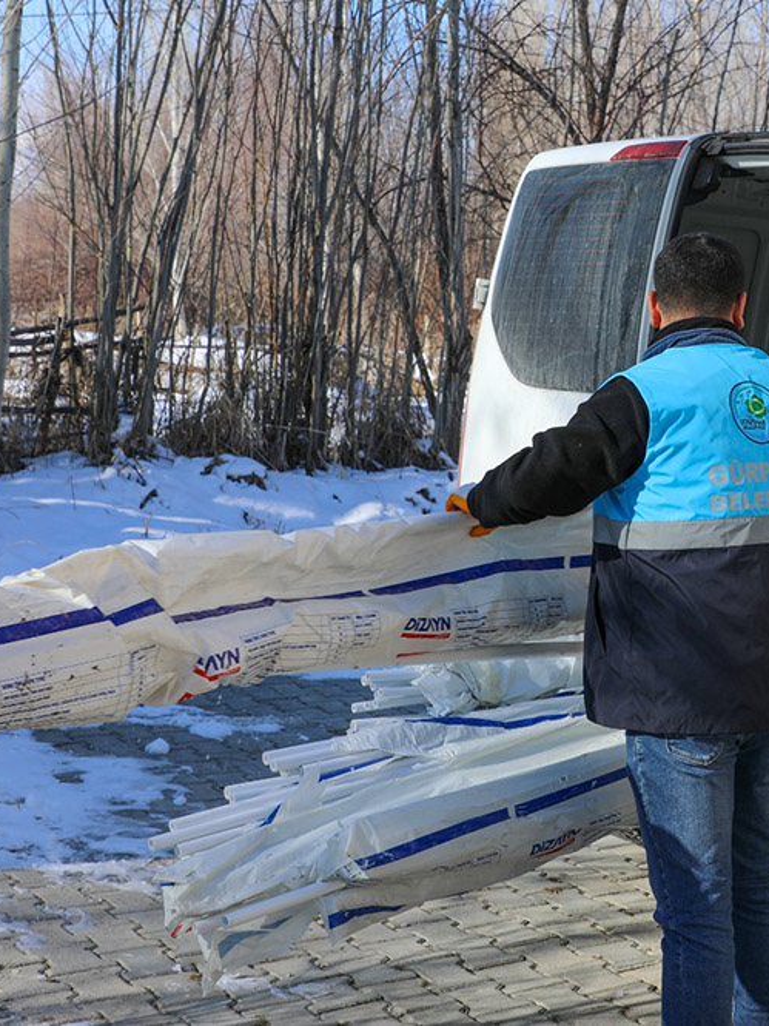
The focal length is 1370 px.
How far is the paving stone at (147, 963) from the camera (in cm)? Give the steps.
Edge pixels: (118, 970), (182, 963)
Real size ~ 17.8 cm
Apparent size = sqrt((182 - 118)**2 + (970 - 963)**2) = 64 px
Distance from the camera = focal length * real size / apparent size = 1370 * 17.8 / 64 = 381.0 cm
